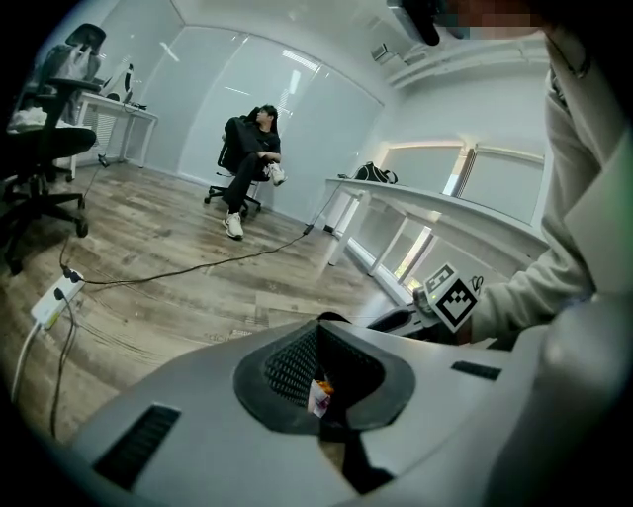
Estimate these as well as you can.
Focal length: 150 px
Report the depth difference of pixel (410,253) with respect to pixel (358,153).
-2.1 ft.
